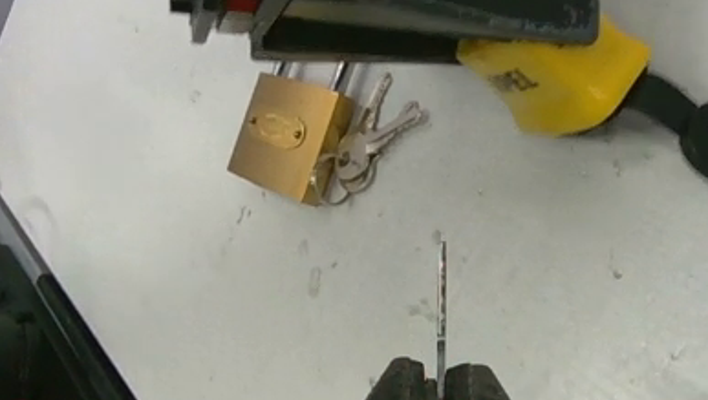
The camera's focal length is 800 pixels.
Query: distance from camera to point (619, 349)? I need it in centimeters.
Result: Its depth is about 21.6 cm.
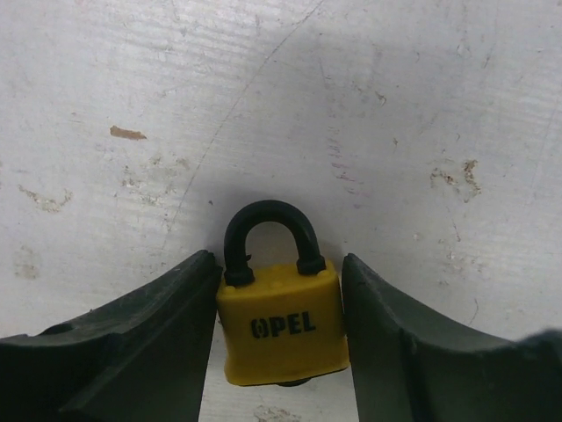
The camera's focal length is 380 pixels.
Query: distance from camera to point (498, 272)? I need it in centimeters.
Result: Its depth is about 15.3 cm.
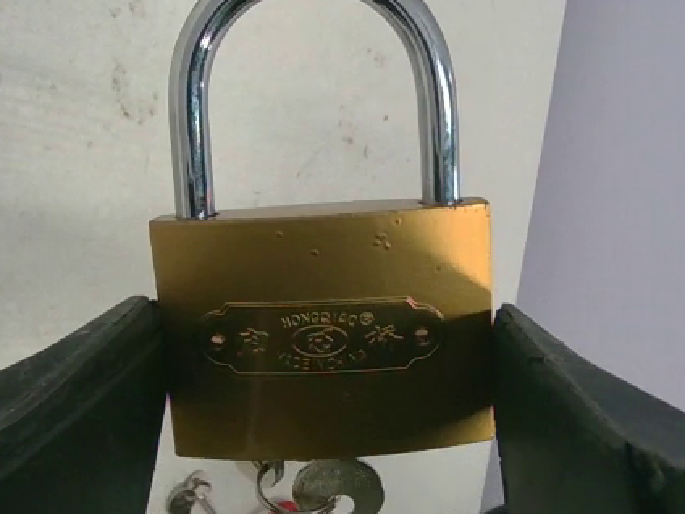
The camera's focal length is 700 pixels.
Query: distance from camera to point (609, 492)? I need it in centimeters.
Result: Its depth is about 7.3 cm.
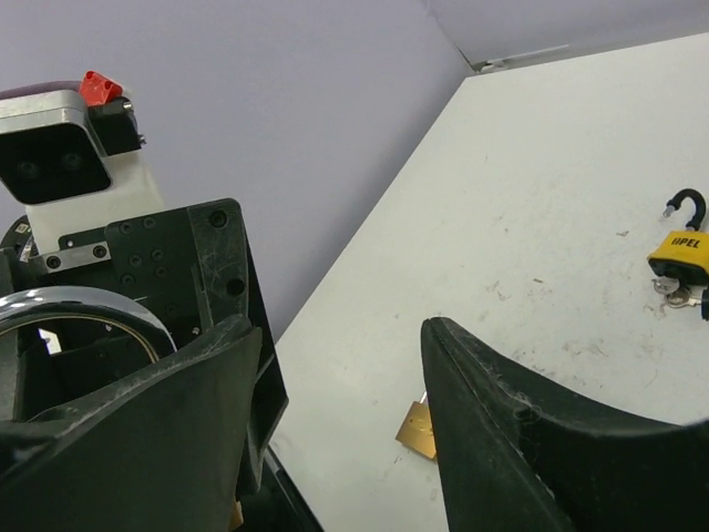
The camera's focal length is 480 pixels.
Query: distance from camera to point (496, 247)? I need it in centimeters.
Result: Its depth is about 58.4 cm.
